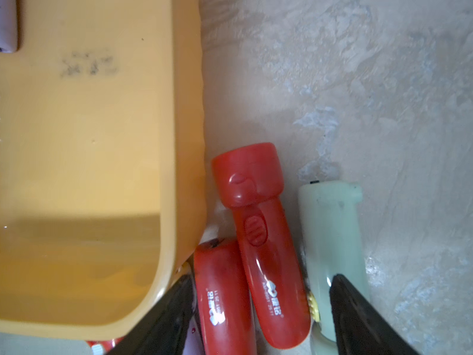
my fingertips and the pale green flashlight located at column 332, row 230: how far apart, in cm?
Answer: 5.2
